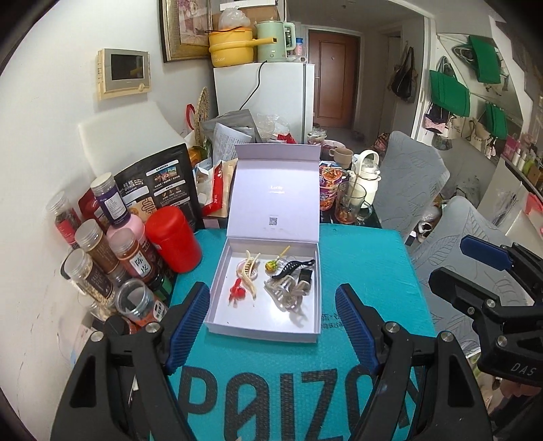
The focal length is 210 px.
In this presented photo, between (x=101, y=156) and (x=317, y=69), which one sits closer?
(x=101, y=156)

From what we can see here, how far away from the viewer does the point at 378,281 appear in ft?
1.483

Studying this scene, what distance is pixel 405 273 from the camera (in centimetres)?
45.5

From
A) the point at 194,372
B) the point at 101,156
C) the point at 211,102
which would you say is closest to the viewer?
the point at 194,372

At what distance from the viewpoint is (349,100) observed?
10.378 feet

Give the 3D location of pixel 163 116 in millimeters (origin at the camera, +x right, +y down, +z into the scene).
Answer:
(-397, -421, 618)

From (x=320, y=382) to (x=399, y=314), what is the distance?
0.774 ft

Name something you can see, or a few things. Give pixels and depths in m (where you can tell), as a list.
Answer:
- glass mug (349, 204)
- noodle cup (327, 190): 0.594 m
- red canister (173, 237): 0.421 m
- black pouch (159, 183): 0.447 m
- open pale lilac box (220, 295): 0.448 m
- grey chair (410, 176): 0.712 m

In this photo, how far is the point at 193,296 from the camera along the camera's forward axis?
0.323 feet

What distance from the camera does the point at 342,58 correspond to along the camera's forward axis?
2580 millimetres

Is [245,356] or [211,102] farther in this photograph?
[211,102]

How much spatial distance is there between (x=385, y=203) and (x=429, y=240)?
1.200 feet

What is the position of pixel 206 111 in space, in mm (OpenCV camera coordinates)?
(-248, -462, 694)

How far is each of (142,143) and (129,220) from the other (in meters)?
0.259

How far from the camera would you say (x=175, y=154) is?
442mm

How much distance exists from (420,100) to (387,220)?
55.68 inches

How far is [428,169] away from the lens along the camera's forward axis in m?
0.624

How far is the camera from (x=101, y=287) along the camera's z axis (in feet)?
0.953
